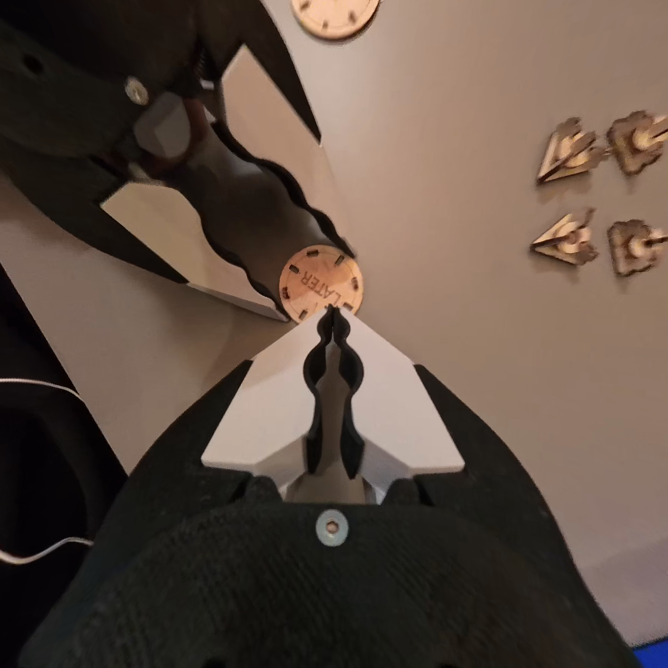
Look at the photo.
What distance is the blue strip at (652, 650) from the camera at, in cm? 18.4
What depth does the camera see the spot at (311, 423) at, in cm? 7.3
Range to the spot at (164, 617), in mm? 40
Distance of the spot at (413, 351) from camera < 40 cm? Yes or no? yes
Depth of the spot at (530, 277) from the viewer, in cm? 17.2
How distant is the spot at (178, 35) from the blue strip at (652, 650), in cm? 40.5
